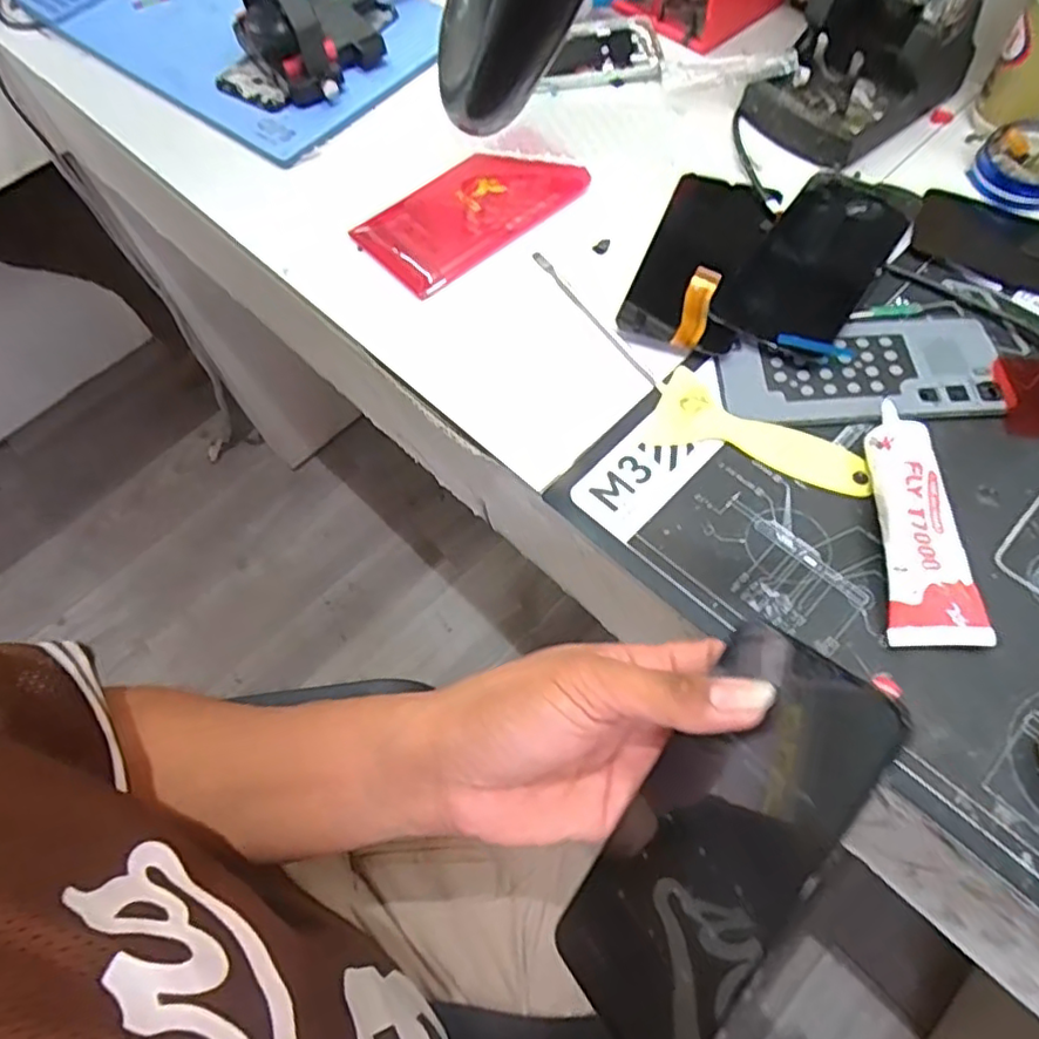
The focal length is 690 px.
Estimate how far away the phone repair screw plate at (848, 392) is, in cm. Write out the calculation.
Edge pixels: (717, 377), (996, 359)
Physical span ≈ 16.1 cm
Span in pixels = √((996 - 717)² + (377 - 359)²) = 280 px
Depth = focal length · physical span / span in pixels = 690 · 16.1 / 280 = 39.7 cm
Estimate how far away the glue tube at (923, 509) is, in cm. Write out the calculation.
Edge pixels: (889, 400), (919, 647)
Physical span ≈ 12.5 cm
Span in pixels = √((919 - 889)² + (647 - 400)²) = 249 px
Depth = focal length · physical span / span in pixels = 690 · 12.5 / 249 = 34.6 cm
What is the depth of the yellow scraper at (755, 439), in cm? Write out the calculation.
Edge pixels: (647, 420), (870, 477)
Physical span ≈ 12.8 cm
Span in pixels = √((870 - 647)² + (477 - 420)²) = 230 px
Depth = focal length · physical span / span in pixels = 690 · 12.8 / 230 = 38.4 cm
